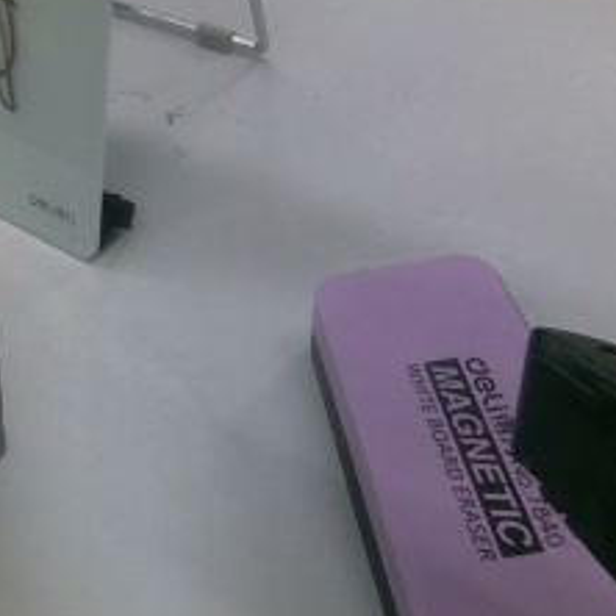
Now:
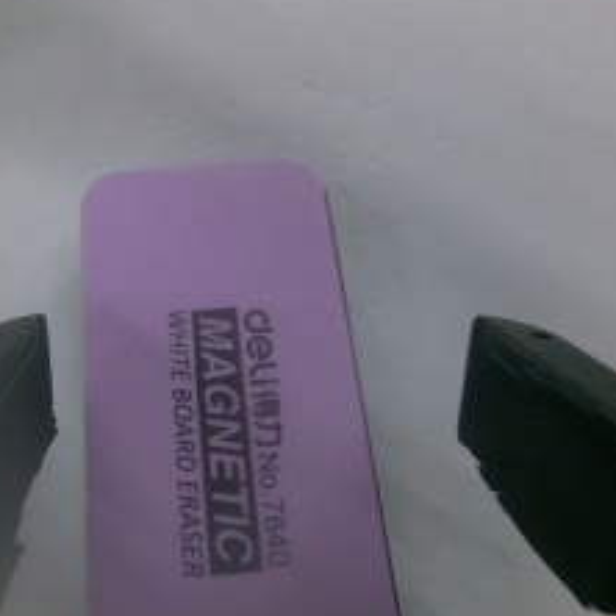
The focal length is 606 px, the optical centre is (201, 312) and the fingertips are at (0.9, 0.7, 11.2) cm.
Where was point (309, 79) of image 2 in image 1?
[436, 209]
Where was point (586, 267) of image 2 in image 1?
out of view
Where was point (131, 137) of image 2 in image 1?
[310, 262]
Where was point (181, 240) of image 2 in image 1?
[400, 314]
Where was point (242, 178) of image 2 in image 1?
[433, 269]
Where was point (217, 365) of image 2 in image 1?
[455, 399]
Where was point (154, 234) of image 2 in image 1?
[378, 312]
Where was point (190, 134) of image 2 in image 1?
[354, 256]
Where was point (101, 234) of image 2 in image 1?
[338, 315]
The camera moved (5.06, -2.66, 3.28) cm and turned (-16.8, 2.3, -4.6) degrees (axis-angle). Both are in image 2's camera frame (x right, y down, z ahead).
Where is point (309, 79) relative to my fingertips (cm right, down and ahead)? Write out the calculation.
Match in image 1: (436, 209)
Lens distortion: small
With the camera's turn undone = (436, 209) rotated by (16.8, -2.3, 4.6) degrees = (445, 35)
Shift in x = 445 - 309 = 136 px
Pixels from centre = 445 - 201 = 244 px
Depth = (focal length * move right - pixels from centre * move ahead) / shift = (606 * 5.06 - 244 * 3.28) / 136 = (3066.36 - 800.32) / 136 = 2266.04 / 136 = 16.7 cm
Right of the camera = (x - centre x) * depth / focal length = (309 - 201) * 16.7 / 606 = 3.0 cm
Down from the camera = (y - centre y) * depth / focal length = (79 - 312) * 16.7 / 606 = -6.4 cm
Offset = (right, down, depth) - fingertips = (3.0, -6.4, 16.7) - (0.9, 0.7, 11.2) = (2.1, -7.1, 5.5) cm
Is that point where the fingertips would close? no
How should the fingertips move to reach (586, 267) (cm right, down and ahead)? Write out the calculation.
Match in image 1: out of view, so can't triangulate
Depth ≈ 14.6 cm
Right of the camera = (x - centre x) * depth / focal length = (586 - 201) * 14.6 / 606 = 9.3 cm
Down from the camera = (y - centre y) * depth / focal length = (267 - 312) * 14.6 / 606 = -1.1 cm
Offset = (right, down, depth) - fingertips = (9.3, -1.1, 14.6) - (0.9, 0.7, 11.2) = (8.4, -1.8, 3.4) cm
Is that point where the fingertips would close? no
